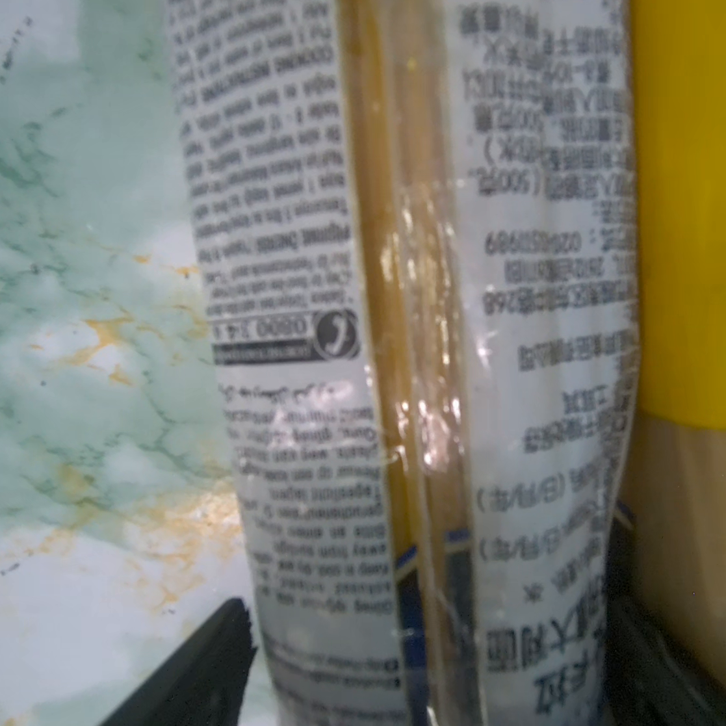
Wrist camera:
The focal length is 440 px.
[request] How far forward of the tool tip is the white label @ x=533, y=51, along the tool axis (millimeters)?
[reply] 10 mm
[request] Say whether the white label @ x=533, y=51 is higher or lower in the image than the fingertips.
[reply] higher
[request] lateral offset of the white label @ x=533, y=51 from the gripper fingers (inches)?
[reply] 0.6 in right
